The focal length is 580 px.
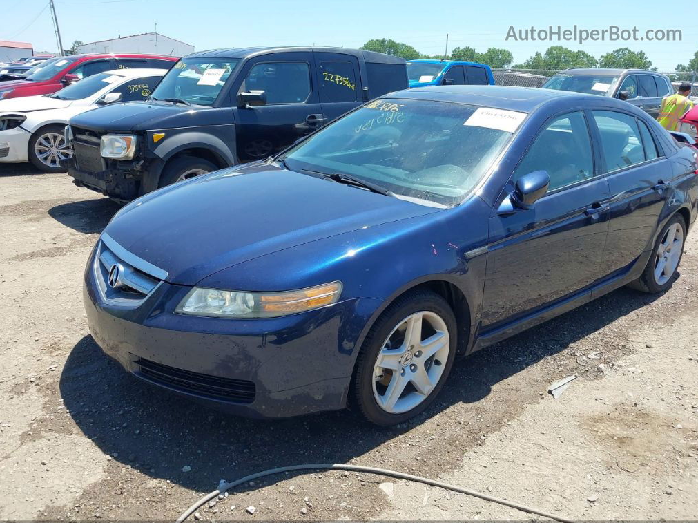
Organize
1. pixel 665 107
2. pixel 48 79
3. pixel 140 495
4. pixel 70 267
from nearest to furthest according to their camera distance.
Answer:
pixel 140 495 → pixel 70 267 → pixel 665 107 → pixel 48 79

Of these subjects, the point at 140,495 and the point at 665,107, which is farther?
the point at 665,107

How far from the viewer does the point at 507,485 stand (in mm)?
2723

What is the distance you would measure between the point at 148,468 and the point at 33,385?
1090mm

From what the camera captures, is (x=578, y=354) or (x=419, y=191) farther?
(x=578, y=354)

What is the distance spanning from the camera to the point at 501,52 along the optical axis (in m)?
66.6

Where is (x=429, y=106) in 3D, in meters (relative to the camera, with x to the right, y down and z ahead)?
(0.55, -1.05, 3.96)

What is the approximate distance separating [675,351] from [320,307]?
2914mm

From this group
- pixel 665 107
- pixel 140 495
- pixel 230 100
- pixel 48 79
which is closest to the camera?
pixel 140 495

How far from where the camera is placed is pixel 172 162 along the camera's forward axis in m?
6.26

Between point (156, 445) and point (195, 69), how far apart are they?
5376 millimetres

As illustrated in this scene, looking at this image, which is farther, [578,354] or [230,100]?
[230,100]

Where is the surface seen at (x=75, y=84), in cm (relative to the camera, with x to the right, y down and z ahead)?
(-463, -299, 994)

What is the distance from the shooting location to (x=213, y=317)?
102 inches

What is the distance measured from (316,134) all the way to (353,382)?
2223 mm

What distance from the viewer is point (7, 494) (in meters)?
2.51

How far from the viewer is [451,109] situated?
383 centimetres

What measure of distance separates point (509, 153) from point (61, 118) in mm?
7948

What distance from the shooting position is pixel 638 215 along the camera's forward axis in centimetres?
427

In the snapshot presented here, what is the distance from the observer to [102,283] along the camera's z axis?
3.05 meters

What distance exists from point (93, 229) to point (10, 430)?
3781 millimetres

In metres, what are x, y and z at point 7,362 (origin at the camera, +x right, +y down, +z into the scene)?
(-2.07, 0.61, 3.57)

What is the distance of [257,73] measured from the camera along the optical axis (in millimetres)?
6745
